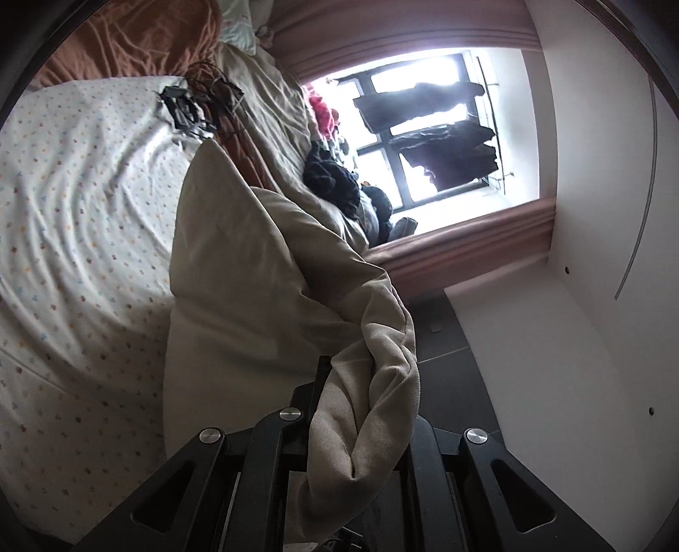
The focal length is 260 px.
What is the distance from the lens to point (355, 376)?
0.298 ft

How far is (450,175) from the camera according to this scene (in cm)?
181.4

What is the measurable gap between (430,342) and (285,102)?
6.207ft

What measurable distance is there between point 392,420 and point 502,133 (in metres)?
2.607

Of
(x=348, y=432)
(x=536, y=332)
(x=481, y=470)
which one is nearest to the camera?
(x=481, y=470)

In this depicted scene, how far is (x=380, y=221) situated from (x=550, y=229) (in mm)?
1574

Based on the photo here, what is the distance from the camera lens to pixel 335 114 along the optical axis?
157.5 cm

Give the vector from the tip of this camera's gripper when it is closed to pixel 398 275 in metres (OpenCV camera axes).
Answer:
(0.438, -0.175, 1.779)

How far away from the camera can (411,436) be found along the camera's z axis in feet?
0.228

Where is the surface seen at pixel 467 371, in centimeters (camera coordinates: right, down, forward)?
(91.9, 56.0, 167.2)

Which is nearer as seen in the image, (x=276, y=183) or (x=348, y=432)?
(x=348, y=432)

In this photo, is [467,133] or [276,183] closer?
[276,183]

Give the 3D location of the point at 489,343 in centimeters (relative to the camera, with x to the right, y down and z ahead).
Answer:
(115.0, 37.8, 175.5)

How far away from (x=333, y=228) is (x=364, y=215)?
2.382 ft

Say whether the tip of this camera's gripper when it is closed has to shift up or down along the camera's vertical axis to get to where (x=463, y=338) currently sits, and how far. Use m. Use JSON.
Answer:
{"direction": "down", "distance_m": 0.313}

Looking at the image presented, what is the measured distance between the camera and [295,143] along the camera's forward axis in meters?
1.140

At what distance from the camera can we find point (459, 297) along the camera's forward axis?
2132 mm

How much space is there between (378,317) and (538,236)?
96.55 inches

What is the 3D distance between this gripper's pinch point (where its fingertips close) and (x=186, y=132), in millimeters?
643

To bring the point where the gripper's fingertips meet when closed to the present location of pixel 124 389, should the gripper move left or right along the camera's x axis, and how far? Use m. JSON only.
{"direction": "left", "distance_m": 0.252}

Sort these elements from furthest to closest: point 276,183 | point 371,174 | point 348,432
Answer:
point 371,174 → point 276,183 → point 348,432

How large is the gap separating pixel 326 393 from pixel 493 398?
1862 mm

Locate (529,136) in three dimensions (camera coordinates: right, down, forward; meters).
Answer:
(1.511, -1.255, 1.373)

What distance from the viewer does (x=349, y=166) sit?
1922 mm

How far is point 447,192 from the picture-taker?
2520 millimetres

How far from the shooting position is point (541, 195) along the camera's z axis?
1611mm

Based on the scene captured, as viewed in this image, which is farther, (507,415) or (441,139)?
(441,139)
